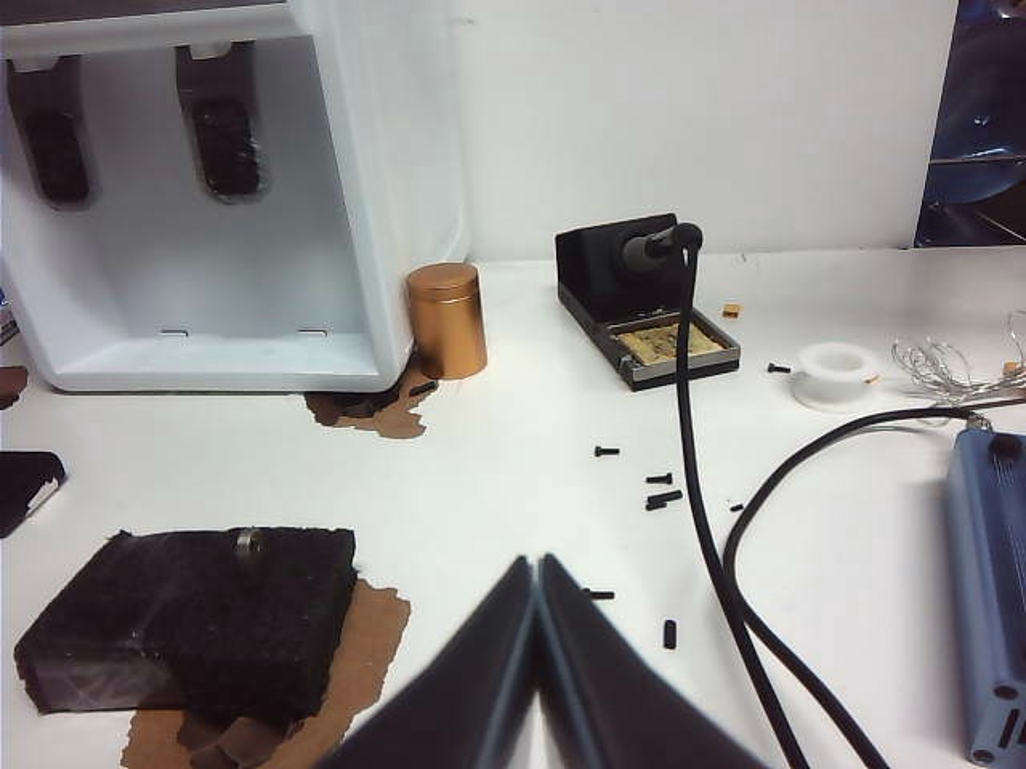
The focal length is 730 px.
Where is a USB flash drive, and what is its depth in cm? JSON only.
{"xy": [249, 543], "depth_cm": 29.4}
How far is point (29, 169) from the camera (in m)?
0.439
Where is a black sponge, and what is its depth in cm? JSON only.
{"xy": [194, 622], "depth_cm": 27.1}
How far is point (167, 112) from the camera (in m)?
0.414
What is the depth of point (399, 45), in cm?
46.2
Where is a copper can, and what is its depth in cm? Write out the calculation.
Pixel: (444, 321)
Opposite edges: (439, 263), (452, 379)
Size in pixels = √((452 − 439)² + (379 − 263)²) = 117 px
Real size ≈ 7.5 cm
Depth = focal length × real size ÷ size in pixels = 730 × 7.5 ÷ 117 = 46.8 cm
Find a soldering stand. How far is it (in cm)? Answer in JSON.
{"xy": [642, 306], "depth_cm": 51.5}
